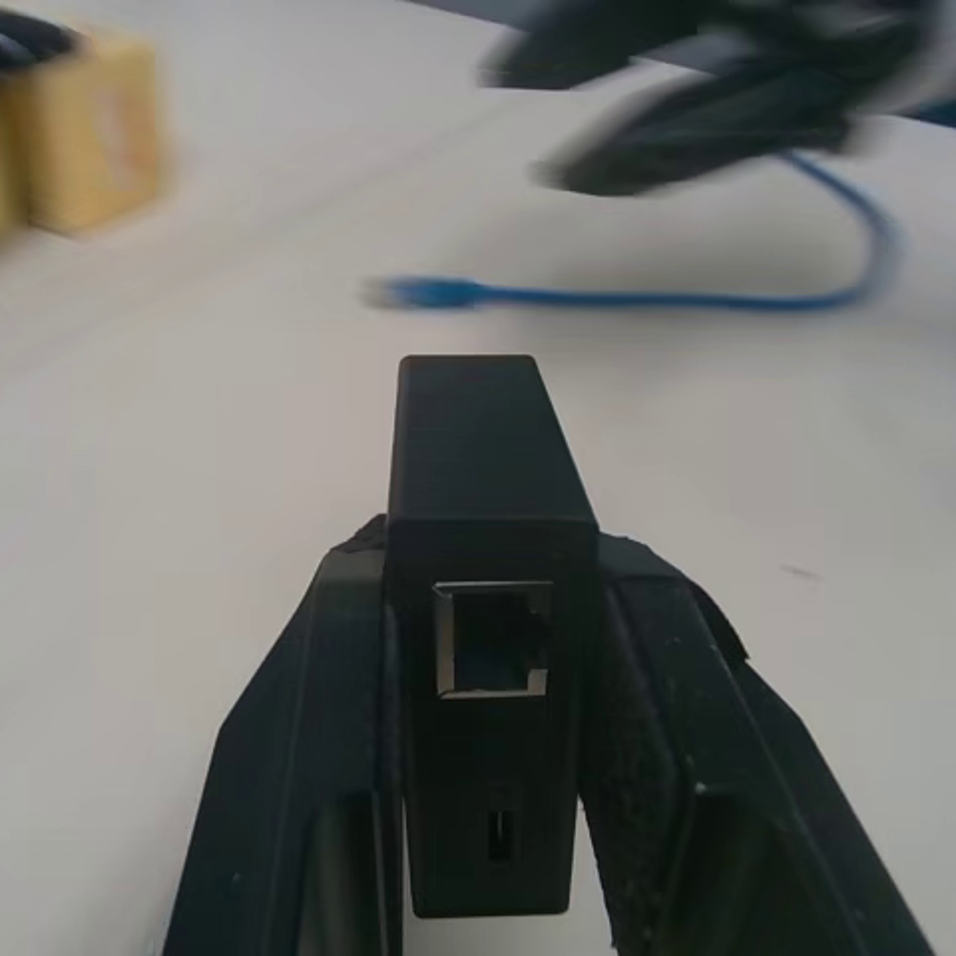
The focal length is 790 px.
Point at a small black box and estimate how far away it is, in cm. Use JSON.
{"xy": [490, 660], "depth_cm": 7.5}
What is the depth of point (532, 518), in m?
0.072
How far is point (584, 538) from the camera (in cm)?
7.2
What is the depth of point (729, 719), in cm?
6.2
